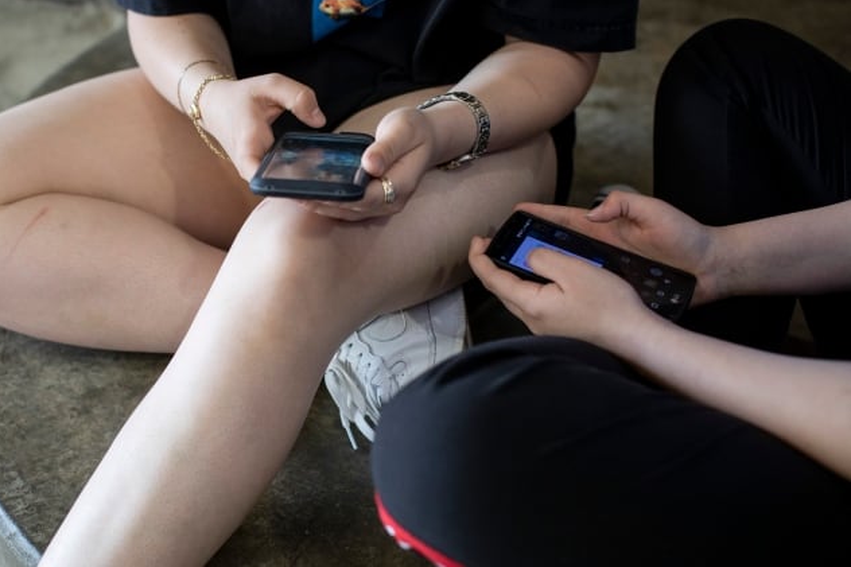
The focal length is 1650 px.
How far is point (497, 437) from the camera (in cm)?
106.3
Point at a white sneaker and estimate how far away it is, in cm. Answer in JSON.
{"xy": [392, 357], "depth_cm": 134.5}
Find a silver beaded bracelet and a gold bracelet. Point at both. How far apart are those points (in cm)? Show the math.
Silver beaded bracelet: pixel (478, 124), depth ≈ 128.6 cm
Gold bracelet: pixel (198, 115), depth ≈ 137.3 cm
Gap across the image ≈ 22.5 cm
Depth gap = 137.3 − 128.6 = 8.7 cm
Total distance = √(gap across the image² + depth gap²) = √(22.5² + 8.7²) = 24.1 cm
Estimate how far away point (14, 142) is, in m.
1.421
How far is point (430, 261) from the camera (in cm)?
129.1
